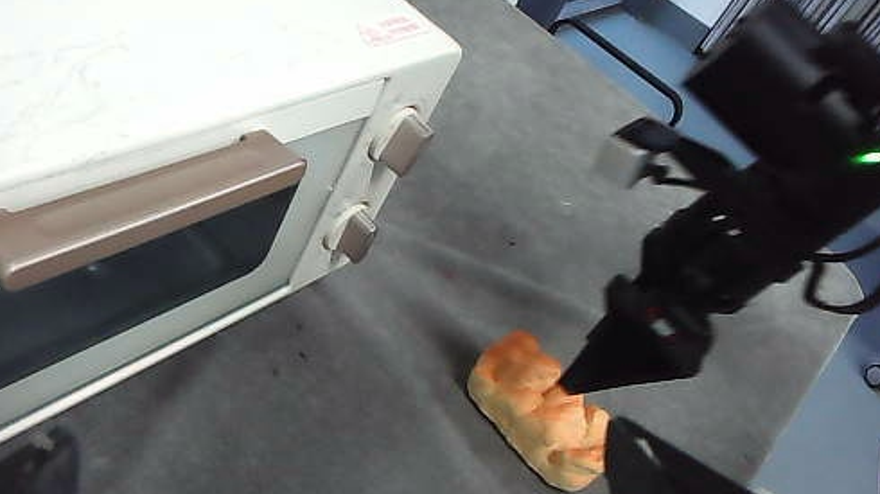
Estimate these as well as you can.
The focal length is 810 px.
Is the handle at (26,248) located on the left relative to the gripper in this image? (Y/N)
Y

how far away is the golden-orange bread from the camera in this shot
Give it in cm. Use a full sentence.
The z-distance from the camera to the golden-orange bread is 50.2 centimeters.

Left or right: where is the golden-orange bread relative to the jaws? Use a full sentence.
Horizontally, the golden-orange bread is offset from the gripper to the right.

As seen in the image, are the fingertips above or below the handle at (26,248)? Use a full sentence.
The fingertips appear below the handle at (26,248) in the image.

